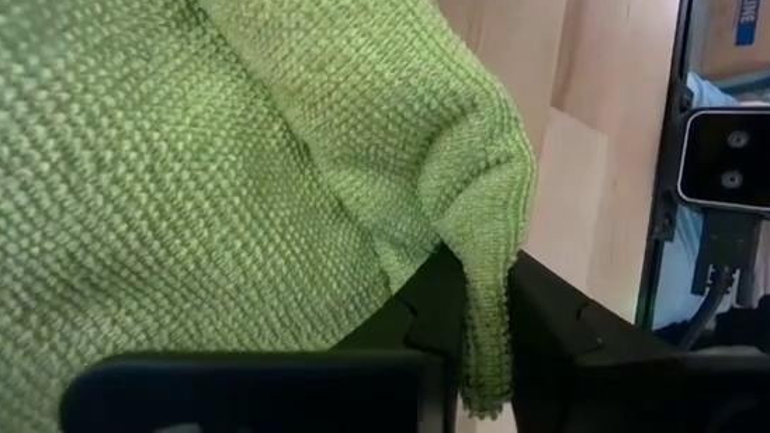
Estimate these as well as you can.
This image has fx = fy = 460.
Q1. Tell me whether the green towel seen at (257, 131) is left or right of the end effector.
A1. left

